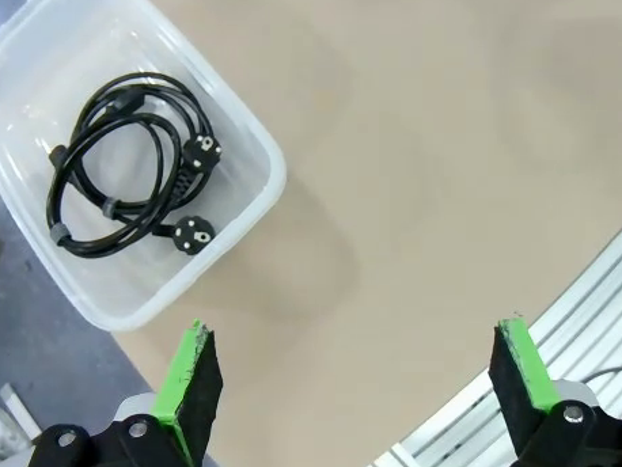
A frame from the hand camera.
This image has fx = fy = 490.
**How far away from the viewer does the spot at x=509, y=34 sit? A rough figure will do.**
485 millimetres

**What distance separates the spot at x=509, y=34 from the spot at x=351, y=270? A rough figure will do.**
314 millimetres

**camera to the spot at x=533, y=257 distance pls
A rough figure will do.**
463 millimetres

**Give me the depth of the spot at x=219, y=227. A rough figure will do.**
484 millimetres

